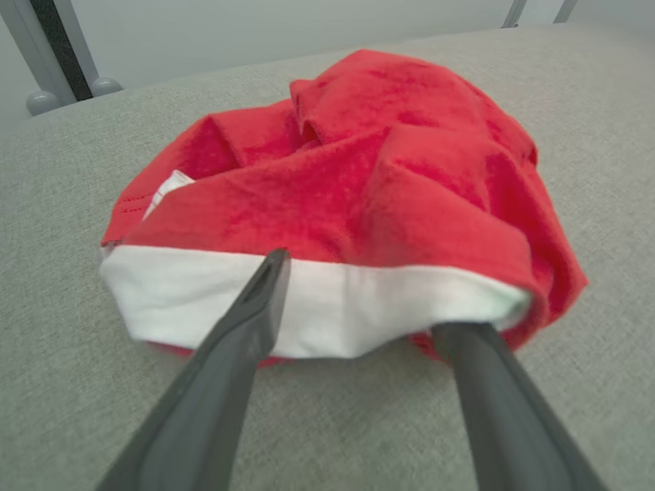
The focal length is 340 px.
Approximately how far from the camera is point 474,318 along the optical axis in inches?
2.96

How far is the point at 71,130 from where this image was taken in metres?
0.25

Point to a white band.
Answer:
(338, 305)

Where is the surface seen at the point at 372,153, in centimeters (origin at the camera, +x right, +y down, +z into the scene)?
(1.6, -3.3, 11.6)

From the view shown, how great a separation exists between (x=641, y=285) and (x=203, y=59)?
61.4 cm

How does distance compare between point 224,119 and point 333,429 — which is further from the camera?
point 224,119

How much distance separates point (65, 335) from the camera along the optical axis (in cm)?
15.6

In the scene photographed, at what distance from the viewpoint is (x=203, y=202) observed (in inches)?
4.87

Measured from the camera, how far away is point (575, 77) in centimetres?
33.7

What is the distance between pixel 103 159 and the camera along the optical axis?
0.23 meters

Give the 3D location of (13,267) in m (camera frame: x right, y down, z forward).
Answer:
(-0.166, 0.012, 0.184)

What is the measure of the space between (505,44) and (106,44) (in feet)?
1.73

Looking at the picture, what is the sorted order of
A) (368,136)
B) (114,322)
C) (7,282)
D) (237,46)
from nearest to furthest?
(368,136)
(114,322)
(7,282)
(237,46)

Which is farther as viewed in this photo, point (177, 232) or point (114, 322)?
point (114, 322)

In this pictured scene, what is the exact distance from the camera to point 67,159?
0.23 metres

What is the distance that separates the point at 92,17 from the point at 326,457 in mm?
560

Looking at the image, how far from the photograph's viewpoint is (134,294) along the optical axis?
0.12 meters

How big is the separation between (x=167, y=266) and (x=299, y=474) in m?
0.09
